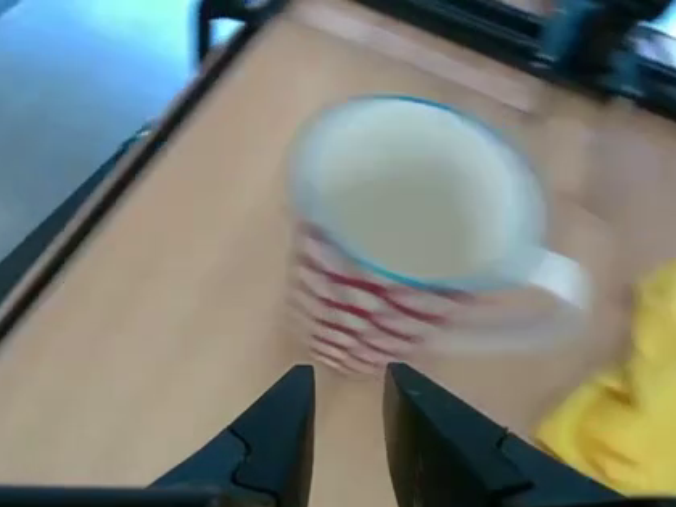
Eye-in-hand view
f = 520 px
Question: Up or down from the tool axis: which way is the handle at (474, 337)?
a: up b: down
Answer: b

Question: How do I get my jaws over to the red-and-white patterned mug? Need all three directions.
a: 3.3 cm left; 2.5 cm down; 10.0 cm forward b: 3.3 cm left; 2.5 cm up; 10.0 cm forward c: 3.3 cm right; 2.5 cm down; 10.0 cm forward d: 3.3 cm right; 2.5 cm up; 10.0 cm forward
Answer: d

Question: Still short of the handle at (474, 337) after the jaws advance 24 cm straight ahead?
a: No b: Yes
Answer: b

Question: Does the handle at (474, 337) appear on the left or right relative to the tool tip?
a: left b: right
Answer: b

